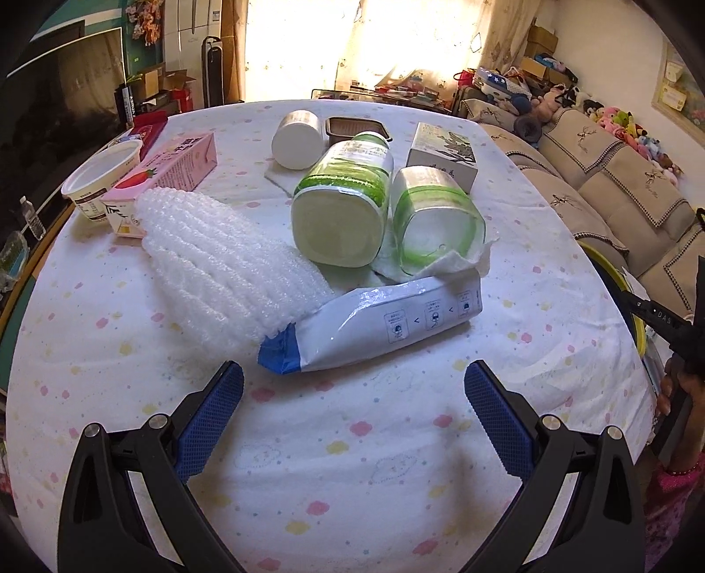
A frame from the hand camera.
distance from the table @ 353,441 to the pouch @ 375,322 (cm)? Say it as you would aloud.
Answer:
six centimetres
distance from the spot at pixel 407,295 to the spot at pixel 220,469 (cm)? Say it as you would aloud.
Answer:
twelve centimetres
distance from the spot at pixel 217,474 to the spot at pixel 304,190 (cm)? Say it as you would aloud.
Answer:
fourteen centimetres
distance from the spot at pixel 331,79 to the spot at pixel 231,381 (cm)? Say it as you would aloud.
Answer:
two hundred eighty-seven centimetres
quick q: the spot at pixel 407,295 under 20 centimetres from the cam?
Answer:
yes
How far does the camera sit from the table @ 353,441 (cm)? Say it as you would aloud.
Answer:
eleven centimetres
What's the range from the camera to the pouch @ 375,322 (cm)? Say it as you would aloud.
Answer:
twelve centimetres
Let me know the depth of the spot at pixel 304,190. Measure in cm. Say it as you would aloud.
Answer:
thirteen centimetres
